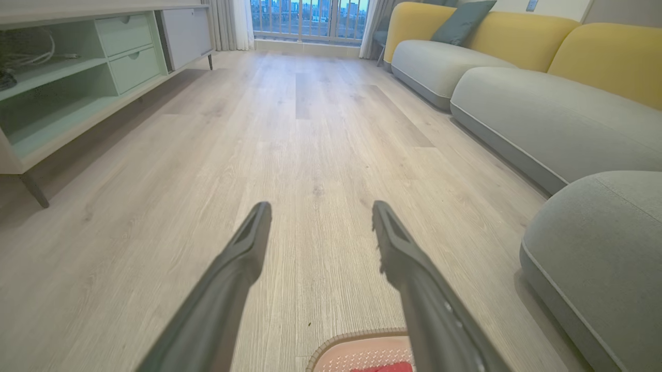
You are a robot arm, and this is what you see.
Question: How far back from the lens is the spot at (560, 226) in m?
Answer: approximately 0.53m

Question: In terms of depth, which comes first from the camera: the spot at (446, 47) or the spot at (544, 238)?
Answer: the spot at (544, 238)

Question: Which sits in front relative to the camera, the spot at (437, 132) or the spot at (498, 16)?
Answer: the spot at (437, 132)

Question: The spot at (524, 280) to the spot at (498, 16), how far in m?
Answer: approximately 2.28m

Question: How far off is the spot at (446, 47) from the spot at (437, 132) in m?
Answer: approximately 1.03m

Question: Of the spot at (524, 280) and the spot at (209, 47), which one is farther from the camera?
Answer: the spot at (209, 47)

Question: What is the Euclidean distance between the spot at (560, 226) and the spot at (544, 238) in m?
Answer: approximately 0.05m

